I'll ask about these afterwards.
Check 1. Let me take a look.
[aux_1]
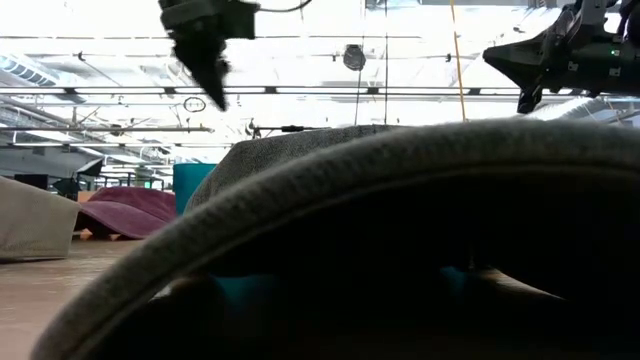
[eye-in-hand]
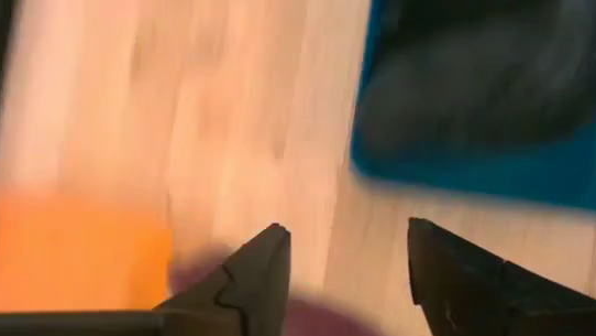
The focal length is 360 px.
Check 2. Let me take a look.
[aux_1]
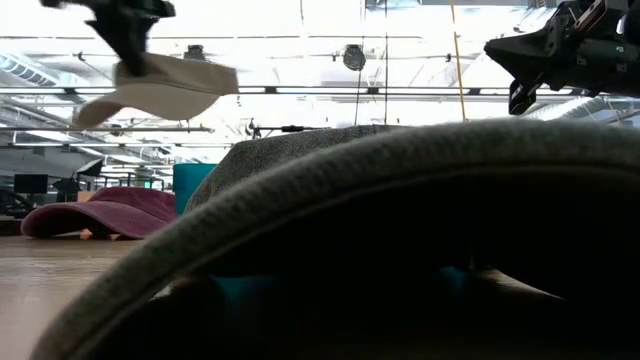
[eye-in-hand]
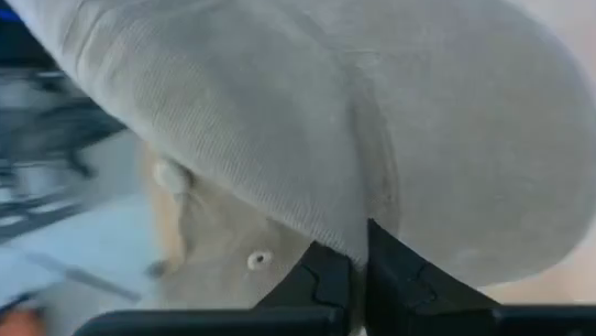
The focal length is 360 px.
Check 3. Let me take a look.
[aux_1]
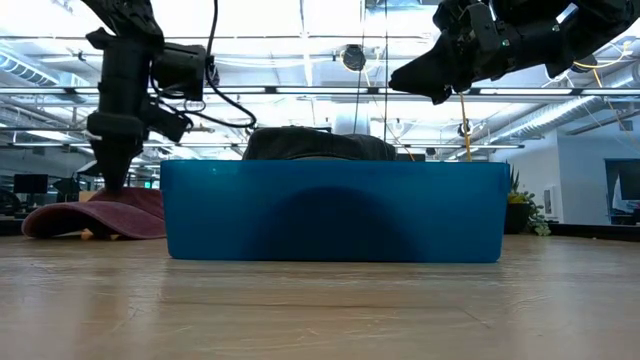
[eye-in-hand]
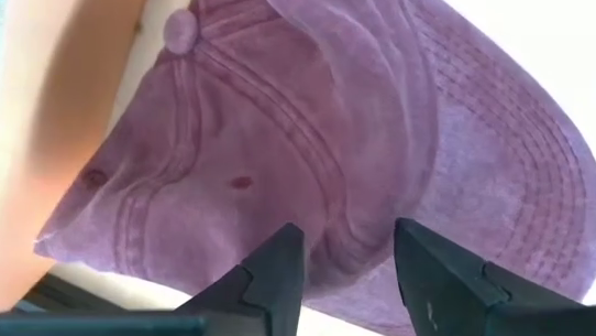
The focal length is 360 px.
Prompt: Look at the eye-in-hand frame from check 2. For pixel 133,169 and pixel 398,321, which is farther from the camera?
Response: pixel 133,169

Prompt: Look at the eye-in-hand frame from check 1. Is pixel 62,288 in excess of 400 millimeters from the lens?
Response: No

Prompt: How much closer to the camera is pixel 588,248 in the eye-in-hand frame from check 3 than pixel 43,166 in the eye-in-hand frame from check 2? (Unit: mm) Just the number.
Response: 2290

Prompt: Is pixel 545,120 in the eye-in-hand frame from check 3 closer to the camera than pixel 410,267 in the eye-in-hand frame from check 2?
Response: No

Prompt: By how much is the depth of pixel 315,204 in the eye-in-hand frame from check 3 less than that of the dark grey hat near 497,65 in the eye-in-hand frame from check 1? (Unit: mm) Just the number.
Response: 139

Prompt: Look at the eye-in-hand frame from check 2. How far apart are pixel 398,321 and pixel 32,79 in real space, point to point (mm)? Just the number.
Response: 2589

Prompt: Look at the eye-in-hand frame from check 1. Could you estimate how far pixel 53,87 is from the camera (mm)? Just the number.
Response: 303

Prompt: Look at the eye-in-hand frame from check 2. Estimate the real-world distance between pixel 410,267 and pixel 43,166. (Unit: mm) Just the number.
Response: 2893

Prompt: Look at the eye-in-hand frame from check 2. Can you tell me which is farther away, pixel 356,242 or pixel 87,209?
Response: pixel 87,209

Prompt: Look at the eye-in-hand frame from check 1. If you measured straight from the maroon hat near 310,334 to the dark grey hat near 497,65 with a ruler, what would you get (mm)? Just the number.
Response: 233

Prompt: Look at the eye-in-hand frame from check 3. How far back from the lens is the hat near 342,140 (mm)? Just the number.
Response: 111

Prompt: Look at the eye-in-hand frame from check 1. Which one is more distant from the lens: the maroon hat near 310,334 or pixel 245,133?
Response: pixel 245,133

